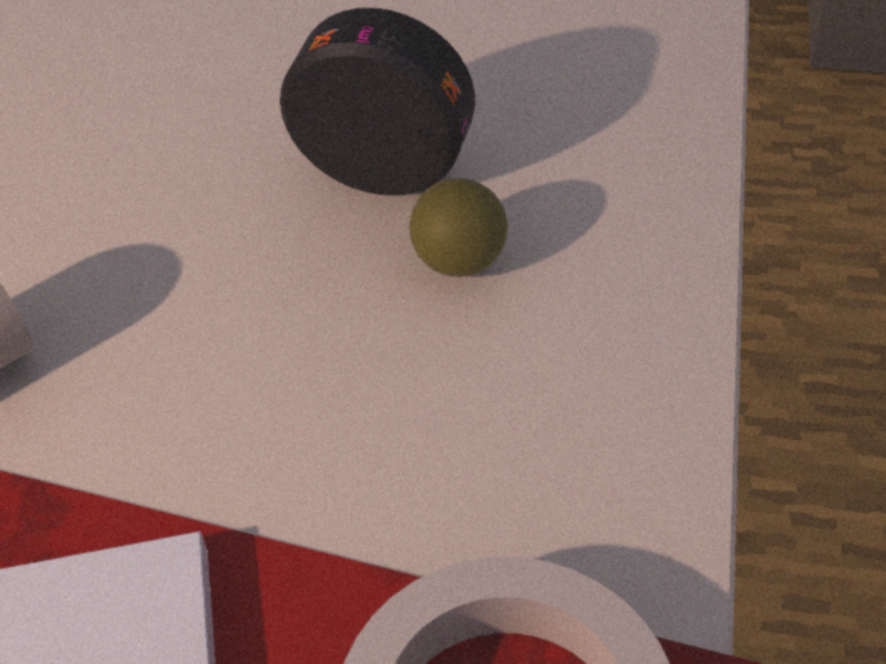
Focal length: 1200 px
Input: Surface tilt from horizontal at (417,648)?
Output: approximately 90°
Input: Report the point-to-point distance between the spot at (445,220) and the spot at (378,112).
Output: approximately 64 millimeters
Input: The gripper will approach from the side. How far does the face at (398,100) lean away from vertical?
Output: approximately 0°
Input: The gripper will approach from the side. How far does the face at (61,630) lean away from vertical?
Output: approximately 90°
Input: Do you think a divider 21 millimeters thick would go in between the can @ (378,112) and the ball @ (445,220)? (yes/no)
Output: no
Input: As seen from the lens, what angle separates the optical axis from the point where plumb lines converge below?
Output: approximately 42°
